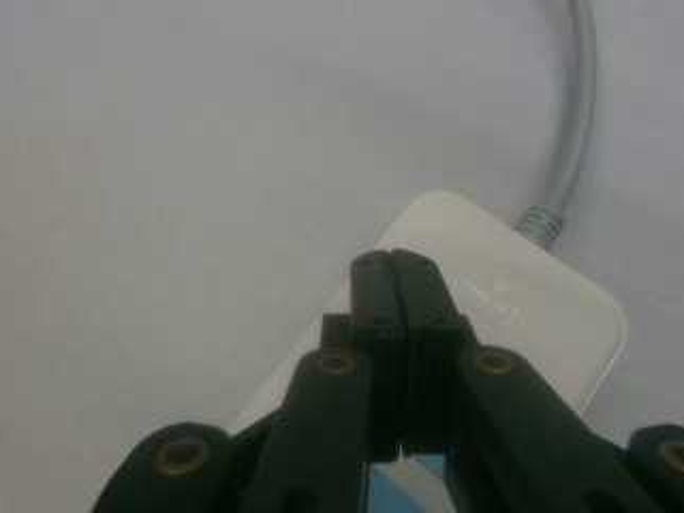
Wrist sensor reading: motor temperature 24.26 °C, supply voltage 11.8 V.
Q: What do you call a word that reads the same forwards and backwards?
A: A palindrome.
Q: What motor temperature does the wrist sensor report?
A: The motor temperature is 24.26 °C.
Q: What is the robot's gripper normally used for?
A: It is used for grasping and holding objects.
Q: Is the point at (229, 227) set back farther from the camera than the power strip at (524, 311)?
A: Yes
Q: If I'm looking through this camera, how far away is the point at (580, 154)? Answer in inches. Roughly is fine.
A: The picture puts the point at (580, 154) at a depth of 6 inches.
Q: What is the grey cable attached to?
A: It is attached to the end of the white object with rounded corners.
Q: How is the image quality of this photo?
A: Dim and slightly blurry.
